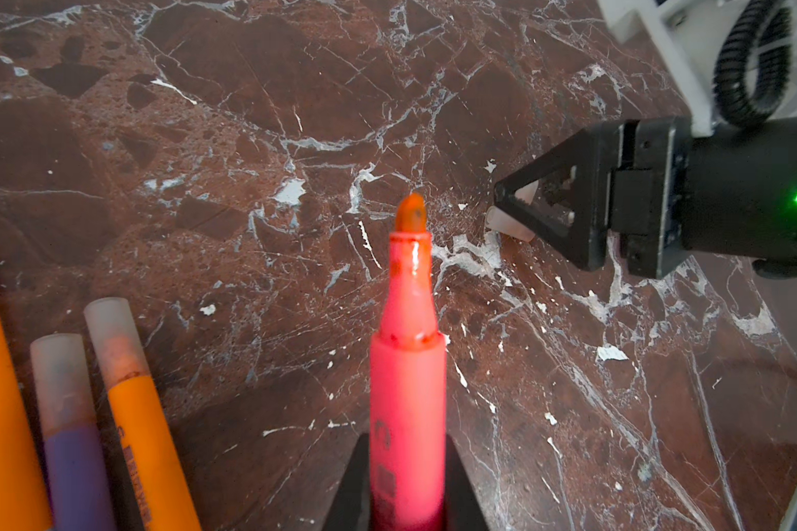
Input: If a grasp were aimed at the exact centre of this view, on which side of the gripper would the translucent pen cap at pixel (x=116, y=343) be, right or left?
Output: left
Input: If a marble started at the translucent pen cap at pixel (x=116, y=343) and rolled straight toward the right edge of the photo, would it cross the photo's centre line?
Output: yes
